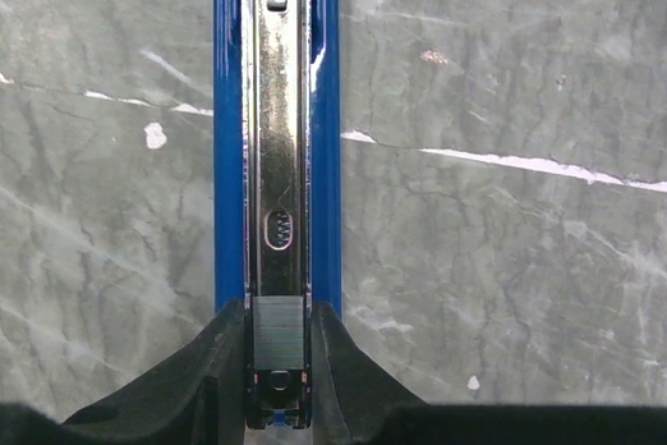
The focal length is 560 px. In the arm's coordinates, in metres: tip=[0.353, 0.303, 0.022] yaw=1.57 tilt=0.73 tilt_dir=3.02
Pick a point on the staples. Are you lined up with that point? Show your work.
Staples: pixel (277, 338)
Going straight down, the gripper lands at: (278, 315)
Gap right in the image ~ -0.001 m
Gap up in the image ~ -0.002 m
Image right, in the arm's axes = (cos(yaw), sin(yaw)) = (cos(1.57), sin(1.57)) = (0.001, 1.000)
Image up, in the arm's axes = (-sin(yaw), cos(yaw)) = (-1.000, 0.001)
Move = gap right * image right + gap up * image up = -0.001 * (0.001, 1.000) + (-0.002) * (-1.000, 0.001) = (0.002, -0.001) m
Goal = tip + move = (0.353, 0.303) + (0.002, -0.001) = (0.355, 0.302) m
Length of the move = sqrt(0.002**2 + (-0.001)**2) = 0.002 m
Lined up (within 0.02 m)? 0.002 < 0.02, so yes
